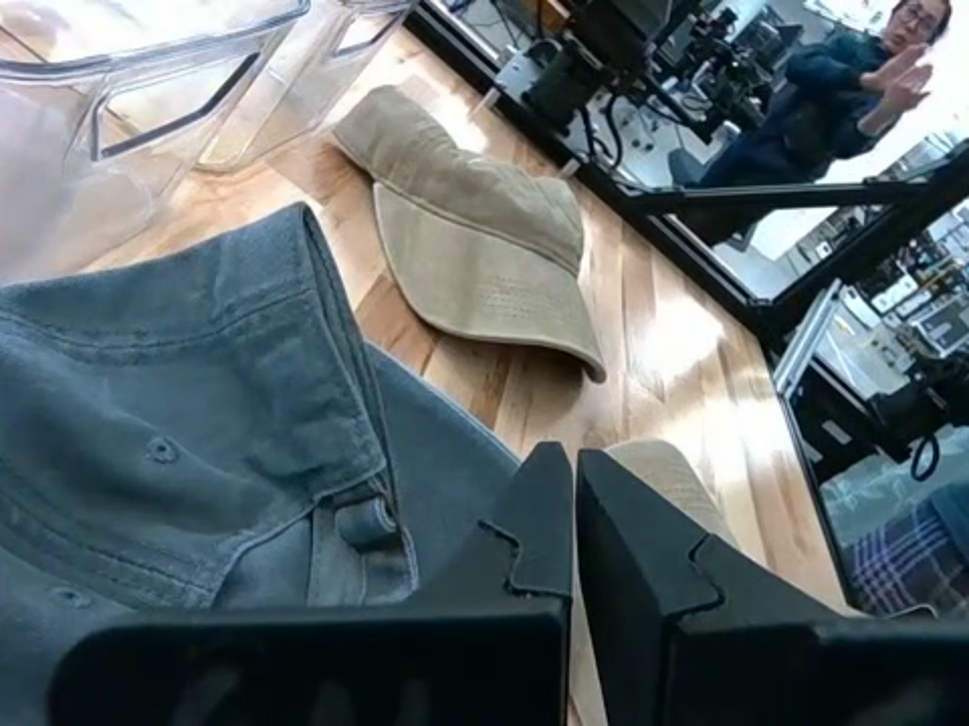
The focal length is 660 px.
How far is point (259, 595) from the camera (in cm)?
18.1
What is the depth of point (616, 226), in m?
0.694
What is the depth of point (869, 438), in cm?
79.7
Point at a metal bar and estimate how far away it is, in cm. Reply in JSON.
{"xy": [877, 192], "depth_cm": 66.9}
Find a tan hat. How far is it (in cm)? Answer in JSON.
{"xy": [481, 222], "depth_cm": 41.9}
